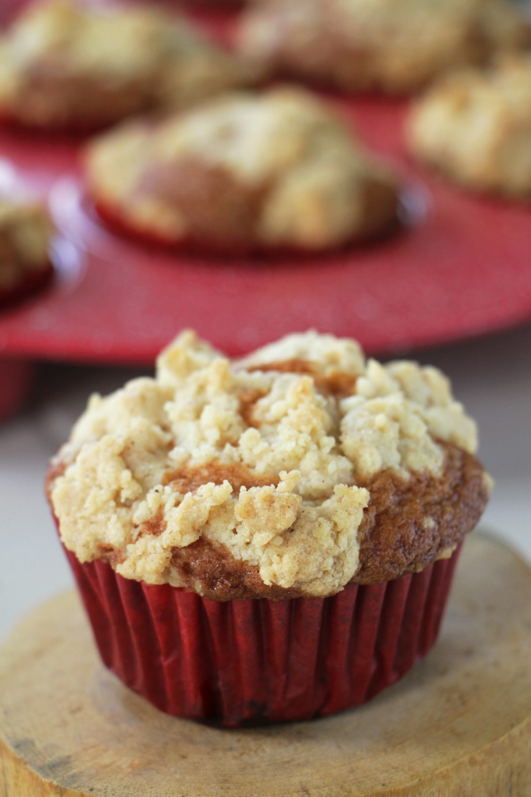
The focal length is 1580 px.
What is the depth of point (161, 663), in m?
0.26
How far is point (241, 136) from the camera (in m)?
0.45
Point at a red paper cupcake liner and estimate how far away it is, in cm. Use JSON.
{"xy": [261, 645], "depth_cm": 24.8}
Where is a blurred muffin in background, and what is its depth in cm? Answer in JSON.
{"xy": [245, 176], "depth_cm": 43.4}
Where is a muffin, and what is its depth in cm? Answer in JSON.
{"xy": [266, 526], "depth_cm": 23.4}
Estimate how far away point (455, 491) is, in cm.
25.0
